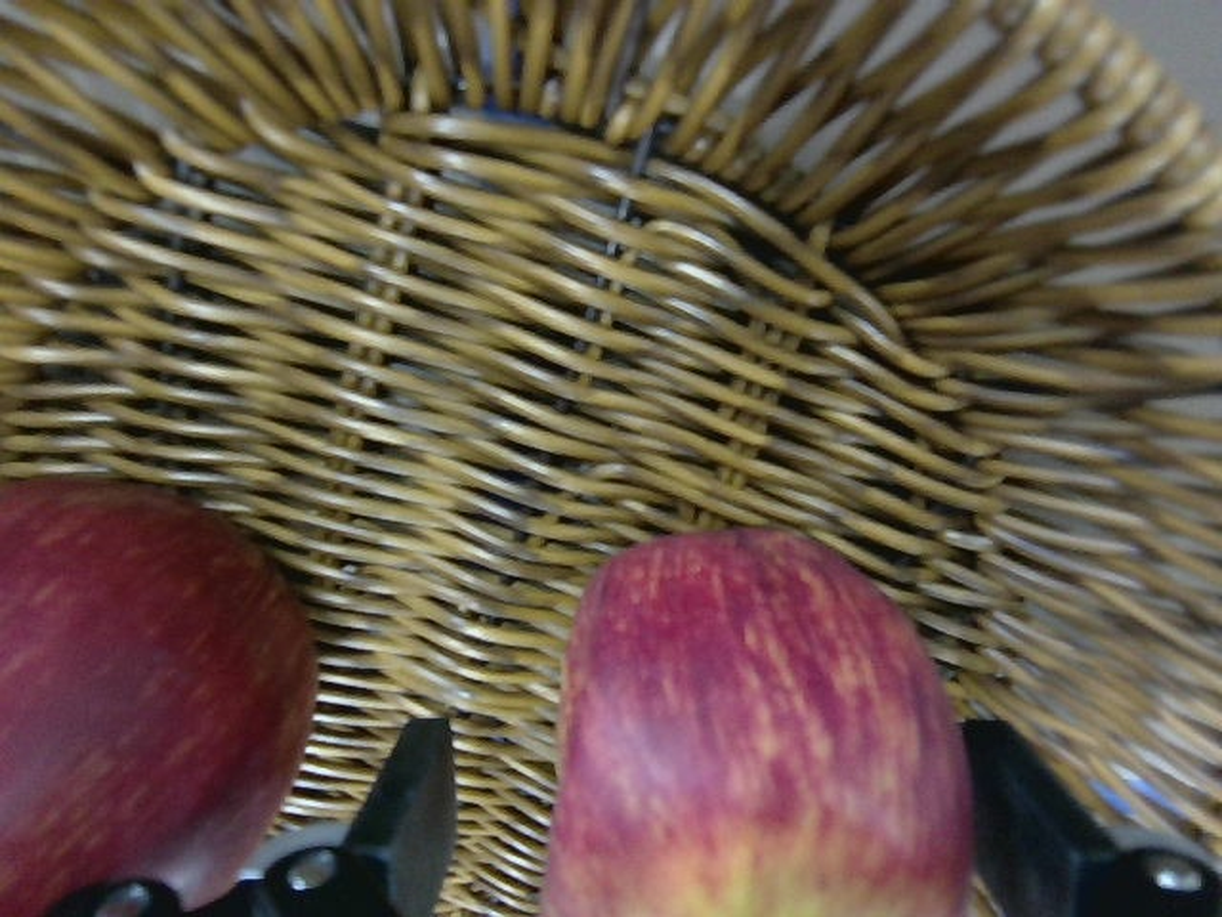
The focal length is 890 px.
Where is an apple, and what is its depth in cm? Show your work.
Position in the image: (755, 725)
Edges: (560, 724), (955, 724)
Size in pixels = 955 - 560 = 395 px
Real size ~ 5.3 cm
Depth = focal length * real size / size in pixels = 890 * 5.3 / 395 = 11.9 cm
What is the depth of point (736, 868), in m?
0.104
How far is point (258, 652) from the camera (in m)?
0.138
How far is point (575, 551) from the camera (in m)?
0.163
